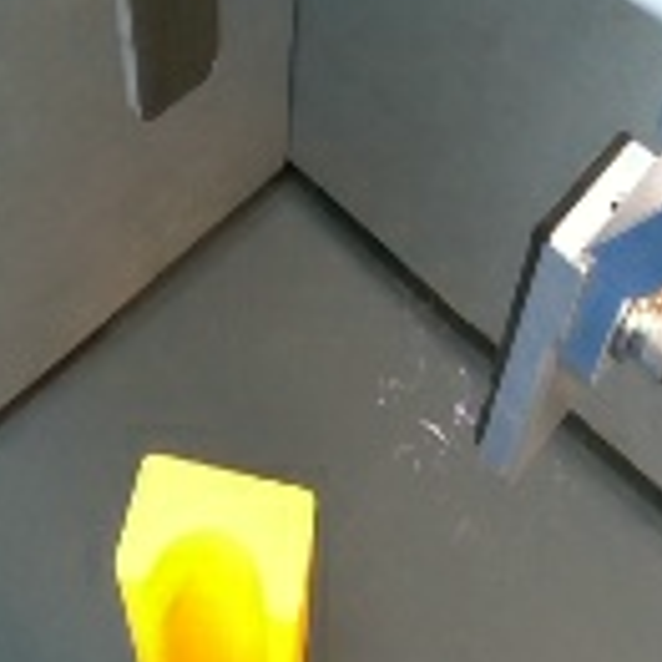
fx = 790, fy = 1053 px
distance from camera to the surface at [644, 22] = 34.0 centimetres
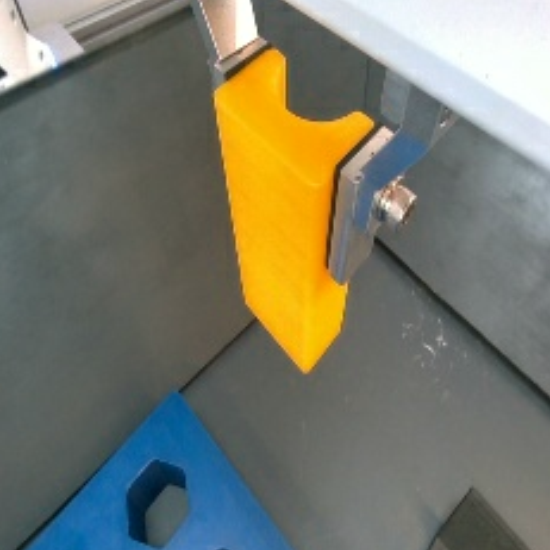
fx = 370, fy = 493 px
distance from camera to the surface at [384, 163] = 10.2 centimetres
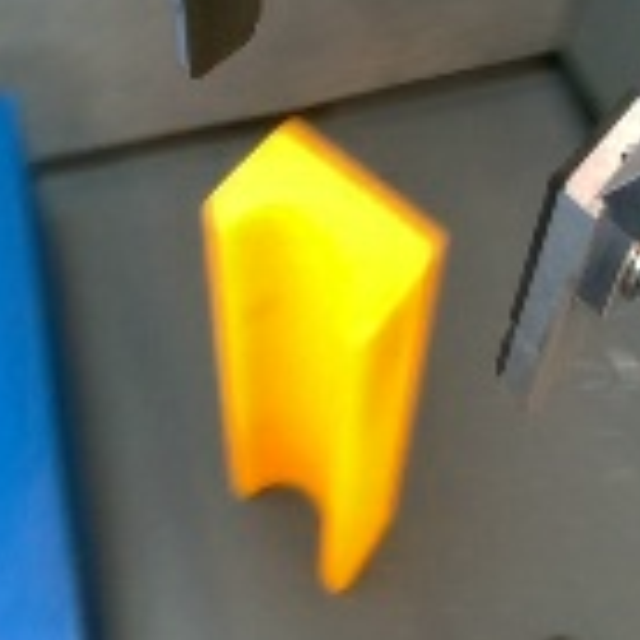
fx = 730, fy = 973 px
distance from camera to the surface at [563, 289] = 11.6 centimetres
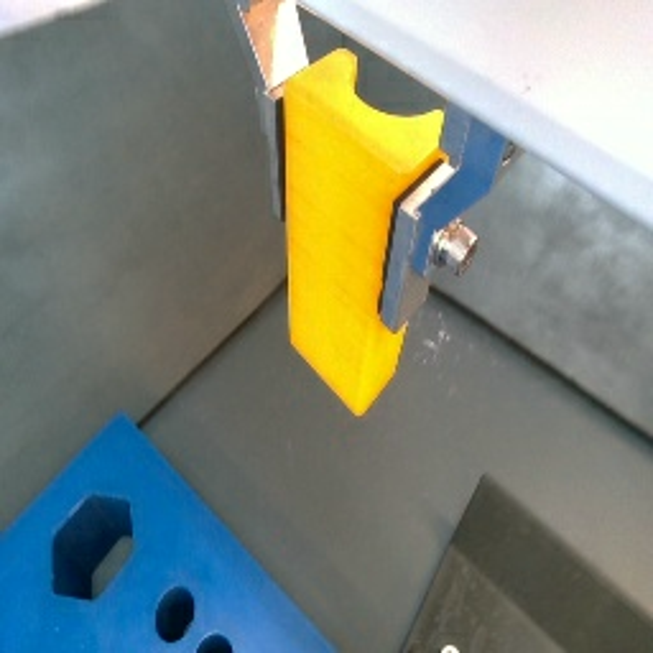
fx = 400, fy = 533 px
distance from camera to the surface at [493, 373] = 32.8 centimetres
